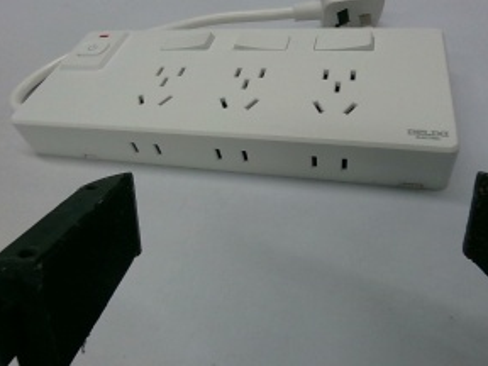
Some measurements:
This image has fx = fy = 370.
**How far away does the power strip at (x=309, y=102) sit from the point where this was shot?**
164 mm

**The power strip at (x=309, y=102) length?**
212 mm

